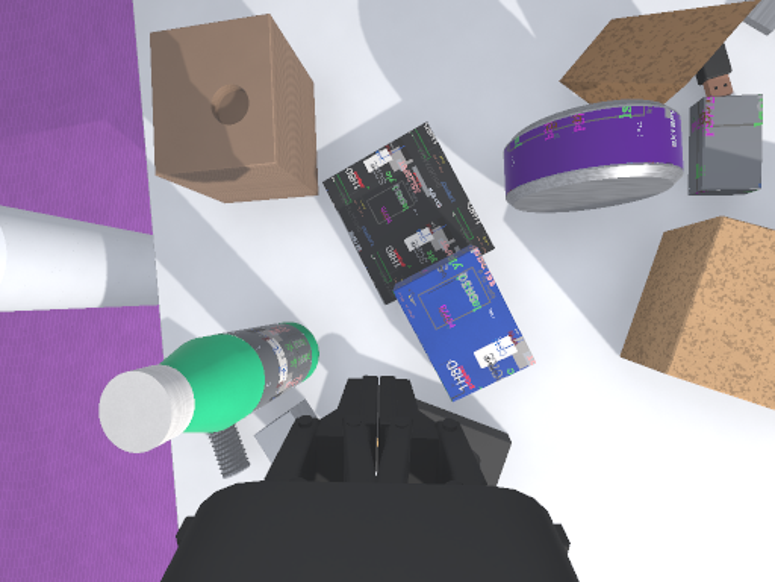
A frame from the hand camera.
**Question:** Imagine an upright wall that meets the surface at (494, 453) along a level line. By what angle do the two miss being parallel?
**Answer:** 90°

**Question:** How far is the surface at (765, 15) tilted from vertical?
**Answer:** 89°

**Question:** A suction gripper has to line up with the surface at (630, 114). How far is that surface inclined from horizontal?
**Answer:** 8°

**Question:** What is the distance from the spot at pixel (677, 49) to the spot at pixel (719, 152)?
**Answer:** 2.6 inches

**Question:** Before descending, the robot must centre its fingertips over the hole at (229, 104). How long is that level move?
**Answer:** 6.7 inches

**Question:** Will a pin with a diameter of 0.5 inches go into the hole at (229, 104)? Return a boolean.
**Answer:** true

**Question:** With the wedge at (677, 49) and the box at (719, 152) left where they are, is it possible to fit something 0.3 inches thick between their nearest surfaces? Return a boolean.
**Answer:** true

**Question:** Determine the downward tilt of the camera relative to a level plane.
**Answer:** 81°

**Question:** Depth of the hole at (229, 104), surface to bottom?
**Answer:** 0.3 inches

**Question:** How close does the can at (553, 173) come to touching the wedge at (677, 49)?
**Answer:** 0.5 inches

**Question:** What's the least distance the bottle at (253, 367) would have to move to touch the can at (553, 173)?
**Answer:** 6.0 inches

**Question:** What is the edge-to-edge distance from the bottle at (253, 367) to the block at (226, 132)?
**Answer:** 3.5 inches

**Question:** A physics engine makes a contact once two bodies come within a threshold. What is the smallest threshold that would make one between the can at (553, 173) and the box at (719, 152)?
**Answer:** 1.4 inches

